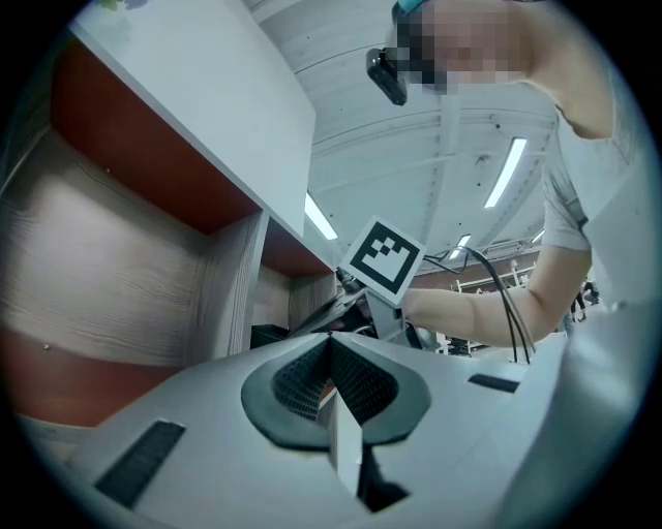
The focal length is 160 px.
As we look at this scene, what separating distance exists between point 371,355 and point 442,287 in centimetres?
550.1

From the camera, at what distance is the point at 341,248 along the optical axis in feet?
12.368

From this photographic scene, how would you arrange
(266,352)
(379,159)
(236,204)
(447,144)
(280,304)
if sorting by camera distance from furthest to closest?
(379,159) → (447,144) → (280,304) → (236,204) → (266,352)

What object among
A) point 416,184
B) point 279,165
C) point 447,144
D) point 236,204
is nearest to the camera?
point 236,204

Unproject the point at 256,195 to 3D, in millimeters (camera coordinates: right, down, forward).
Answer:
(-86, -78, 167)

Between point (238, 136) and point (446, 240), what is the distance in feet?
14.655

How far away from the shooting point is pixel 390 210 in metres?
2.514

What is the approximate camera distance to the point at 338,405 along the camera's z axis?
0.280 m

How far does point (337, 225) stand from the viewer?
2922mm

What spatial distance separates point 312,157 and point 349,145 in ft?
1.443

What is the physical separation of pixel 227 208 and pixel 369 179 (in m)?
2.168

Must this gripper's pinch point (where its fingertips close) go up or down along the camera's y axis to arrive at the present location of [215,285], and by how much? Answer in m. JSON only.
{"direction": "up", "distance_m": 0.024}

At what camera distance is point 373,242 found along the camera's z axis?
0.140 m

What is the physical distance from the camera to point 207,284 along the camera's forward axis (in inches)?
6.82

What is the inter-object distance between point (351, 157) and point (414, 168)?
2.856ft

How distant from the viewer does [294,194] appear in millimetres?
572

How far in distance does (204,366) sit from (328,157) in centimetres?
202.9

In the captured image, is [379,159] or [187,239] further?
[379,159]

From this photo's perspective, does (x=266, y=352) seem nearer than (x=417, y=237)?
Yes

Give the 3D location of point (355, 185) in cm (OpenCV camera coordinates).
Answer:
(37.7, -107.0, 204.1)

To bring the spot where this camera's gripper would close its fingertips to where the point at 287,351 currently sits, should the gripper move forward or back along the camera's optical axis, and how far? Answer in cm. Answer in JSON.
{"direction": "back", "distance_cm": 3.0}

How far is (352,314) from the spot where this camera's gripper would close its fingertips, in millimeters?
45

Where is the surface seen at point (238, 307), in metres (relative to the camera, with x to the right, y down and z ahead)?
(-0.088, 0.045, 0.137)

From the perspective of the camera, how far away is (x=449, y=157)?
50.28 inches

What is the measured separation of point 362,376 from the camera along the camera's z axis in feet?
0.237

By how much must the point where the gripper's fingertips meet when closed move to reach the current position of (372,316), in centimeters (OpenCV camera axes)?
(3.1, -0.5, 1.9)

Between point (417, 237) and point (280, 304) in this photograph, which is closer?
point (280, 304)
